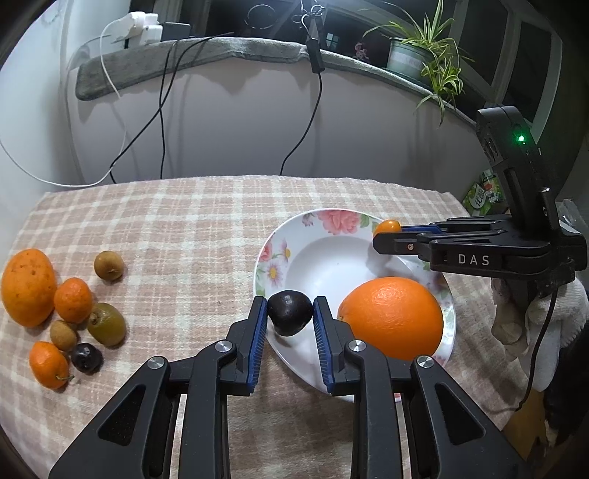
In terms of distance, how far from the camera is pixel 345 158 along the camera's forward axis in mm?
484

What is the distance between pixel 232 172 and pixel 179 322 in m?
0.366

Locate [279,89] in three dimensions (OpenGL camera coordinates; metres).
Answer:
(-0.021, 0.279, -0.339)

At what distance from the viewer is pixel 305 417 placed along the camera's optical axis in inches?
4.63

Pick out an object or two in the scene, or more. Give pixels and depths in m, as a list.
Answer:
- dark fruit [290,312]: 0.113 m
- plate [272,254]: 0.174 m

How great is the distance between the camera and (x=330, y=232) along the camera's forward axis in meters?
0.215

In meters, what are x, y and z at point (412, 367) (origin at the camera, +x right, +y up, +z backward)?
(0.043, -0.044, -0.064)

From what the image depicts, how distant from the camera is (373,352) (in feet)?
0.239

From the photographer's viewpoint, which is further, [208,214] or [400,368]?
[208,214]

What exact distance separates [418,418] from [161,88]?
450 millimetres

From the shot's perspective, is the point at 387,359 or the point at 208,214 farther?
the point at 208,214

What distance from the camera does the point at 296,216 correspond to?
0.201 metres

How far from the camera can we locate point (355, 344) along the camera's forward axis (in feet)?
0.256

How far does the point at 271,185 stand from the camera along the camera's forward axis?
289 millimetres

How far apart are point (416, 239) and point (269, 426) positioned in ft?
0.556

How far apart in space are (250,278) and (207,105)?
332 millimetres

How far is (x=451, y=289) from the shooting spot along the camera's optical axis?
0.219 metres

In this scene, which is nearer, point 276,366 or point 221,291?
point 276,366
